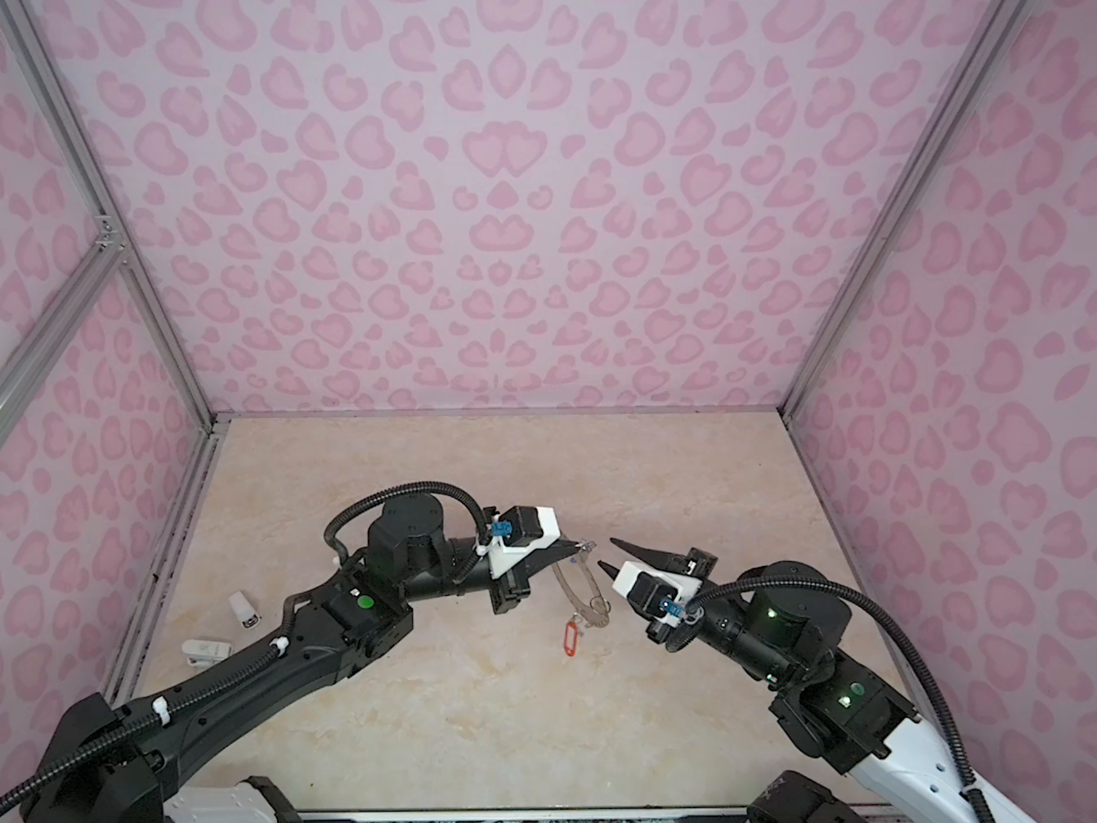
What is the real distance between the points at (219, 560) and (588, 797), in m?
0.677
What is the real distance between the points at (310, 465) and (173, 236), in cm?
44.5
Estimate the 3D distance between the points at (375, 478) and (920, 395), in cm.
89.3
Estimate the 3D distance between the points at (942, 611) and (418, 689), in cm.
78.0
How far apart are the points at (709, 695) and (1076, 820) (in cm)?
40.2
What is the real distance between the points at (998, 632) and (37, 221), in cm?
138.0
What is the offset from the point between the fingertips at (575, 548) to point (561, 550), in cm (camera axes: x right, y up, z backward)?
-1.8, 0.0, 2.1
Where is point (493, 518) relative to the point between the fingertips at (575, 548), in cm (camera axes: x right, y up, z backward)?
-9.1, 3.5, 2.5
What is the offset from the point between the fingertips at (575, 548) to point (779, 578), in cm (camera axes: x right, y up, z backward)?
15.0, -0.7, 14.0
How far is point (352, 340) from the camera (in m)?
1.139
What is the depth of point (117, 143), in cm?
86.5
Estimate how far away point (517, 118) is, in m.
0.860
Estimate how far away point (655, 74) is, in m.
0.824
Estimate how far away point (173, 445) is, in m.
1.165
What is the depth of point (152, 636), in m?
0.961
